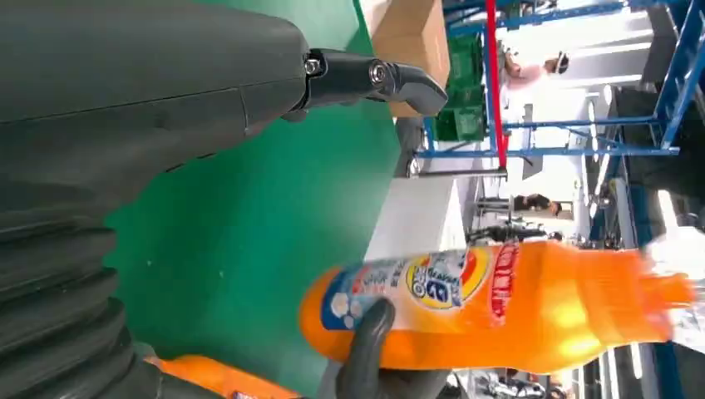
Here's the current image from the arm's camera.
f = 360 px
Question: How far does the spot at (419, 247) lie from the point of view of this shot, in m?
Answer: About 1.435m from the camera.

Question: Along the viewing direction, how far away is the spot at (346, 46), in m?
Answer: About 0.677m from the camera.

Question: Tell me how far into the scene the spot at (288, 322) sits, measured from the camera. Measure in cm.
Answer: I'd say 56.8cm.

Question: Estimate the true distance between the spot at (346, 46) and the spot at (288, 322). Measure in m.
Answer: I'd say 0.508m.

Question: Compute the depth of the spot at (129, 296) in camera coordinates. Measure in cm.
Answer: Estimated at 33.4cm.

